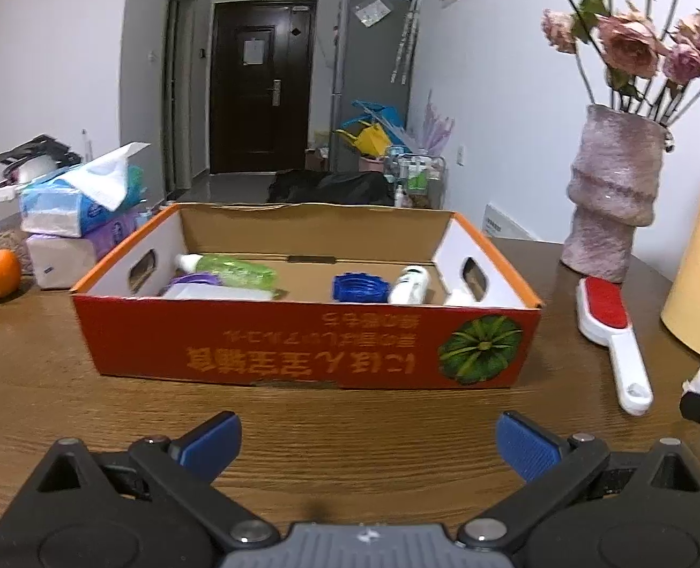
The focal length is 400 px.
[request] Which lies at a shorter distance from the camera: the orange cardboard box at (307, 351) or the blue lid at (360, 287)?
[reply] orange cardboard box
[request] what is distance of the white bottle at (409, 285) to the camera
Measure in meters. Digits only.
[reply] 0.361
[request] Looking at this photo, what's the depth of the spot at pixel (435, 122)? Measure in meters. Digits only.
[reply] 2.151
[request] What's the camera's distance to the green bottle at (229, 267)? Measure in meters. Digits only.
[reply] 0.378
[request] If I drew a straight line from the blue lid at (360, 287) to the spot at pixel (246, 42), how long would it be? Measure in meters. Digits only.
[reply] 4.611
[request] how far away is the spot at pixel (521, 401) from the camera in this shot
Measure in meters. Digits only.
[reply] 0.269
